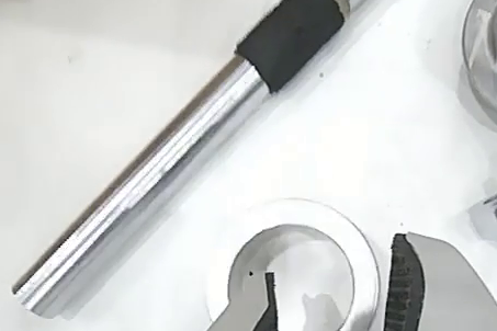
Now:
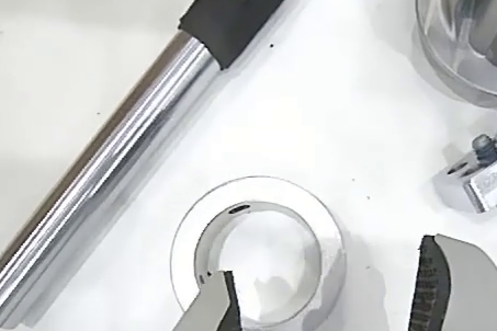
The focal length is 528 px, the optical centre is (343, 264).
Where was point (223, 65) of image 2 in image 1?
[272, 88]
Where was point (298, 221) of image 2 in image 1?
[334, 246]
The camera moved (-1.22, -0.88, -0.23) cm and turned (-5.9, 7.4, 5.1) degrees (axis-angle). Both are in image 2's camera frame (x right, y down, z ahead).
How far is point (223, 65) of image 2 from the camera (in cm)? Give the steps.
Same point in image 1: (272, 88)
Lens distortion: small
Without the rotation = (272, 88) rotated by (5.9, -7.4, -5.1) degrees = (177, 30)
Disparity in x = 177 - 223 = -46 px
Pixels from centre = 177 - 343 = -166 px
Depth = (focal length * move right - pixels from centre * move ahead) / disparity = (528 * (-1.22) - (-166) * (-0.23)) / (-46) = (-644.16 - 38.18) / (-46) = -682.34 / (-46) = 14.8 cm
